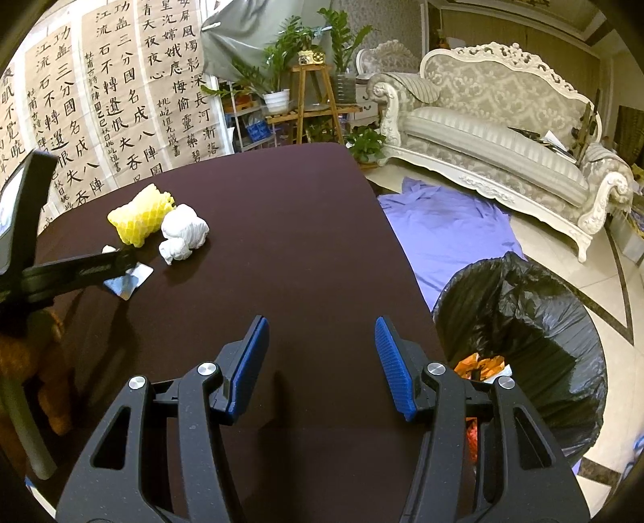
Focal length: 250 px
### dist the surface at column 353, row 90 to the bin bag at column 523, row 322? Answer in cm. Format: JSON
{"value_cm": 144.1}

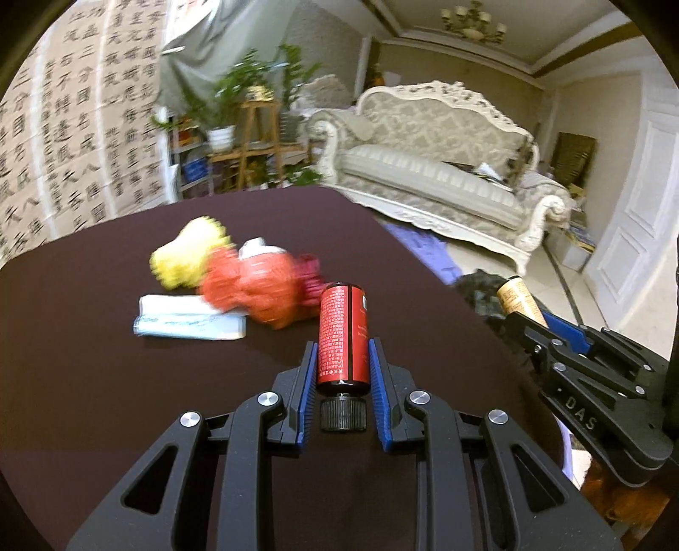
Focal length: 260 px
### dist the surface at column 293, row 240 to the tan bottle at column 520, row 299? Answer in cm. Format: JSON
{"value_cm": 23.9}

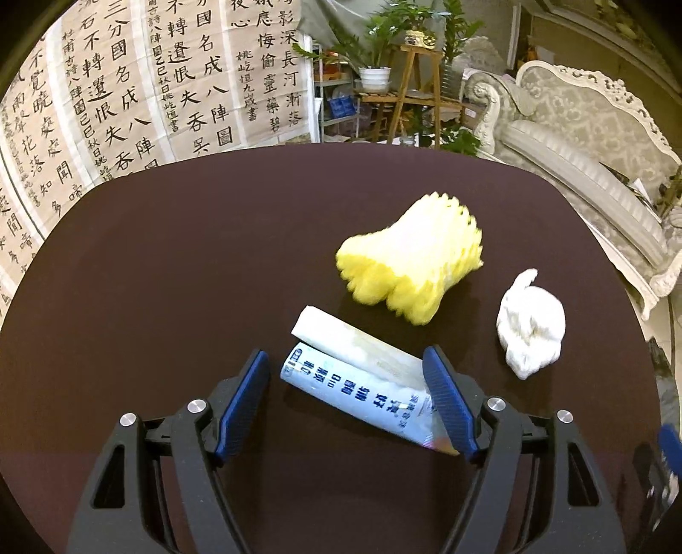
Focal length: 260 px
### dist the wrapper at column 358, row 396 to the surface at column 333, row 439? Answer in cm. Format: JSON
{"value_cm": 2.3}

